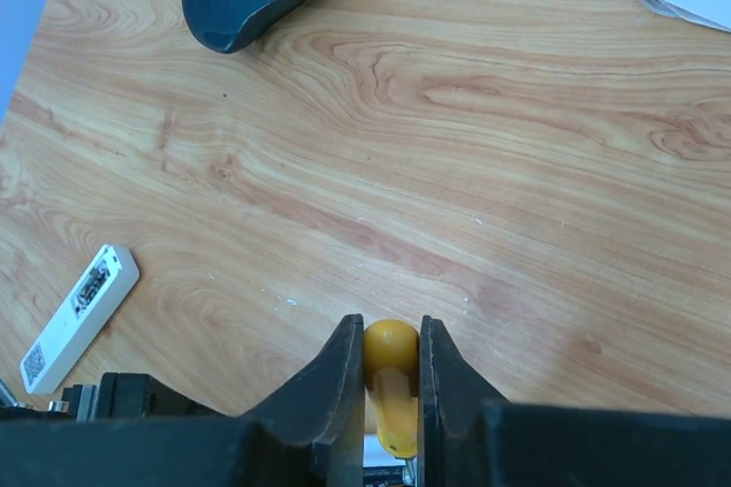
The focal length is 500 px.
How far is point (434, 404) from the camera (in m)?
0.083
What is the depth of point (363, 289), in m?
0.285
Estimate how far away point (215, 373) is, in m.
0.333
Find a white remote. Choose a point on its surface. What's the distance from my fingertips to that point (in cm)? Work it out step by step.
Where the fingertips would meet: pixel (368, 333), depth ≈ 14.9 cm
White remote: pixel (111, 276), depth ≈ 38.0 cm
Forward = object depth - fingertip depth = 38.0 - 14.9 = 23.1 cm
Right of the fingertips ≈ -20.9 cm
Down from the fingertips ≈ -1.6 cm
Distance = √(forward² + right² + down²) = √(23.1² + (-20.9)² + (-1.6)²) = 31.2 cm
